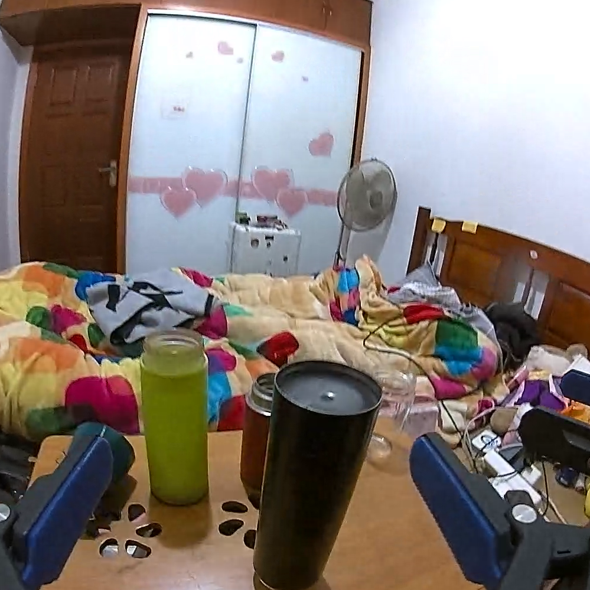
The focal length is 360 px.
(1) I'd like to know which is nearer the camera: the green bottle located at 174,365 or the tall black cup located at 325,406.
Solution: The tall black cup.
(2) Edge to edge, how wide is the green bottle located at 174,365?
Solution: 6.1 cm, roughly.
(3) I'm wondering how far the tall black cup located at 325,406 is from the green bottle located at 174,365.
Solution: The distance is about 15.0 cm.
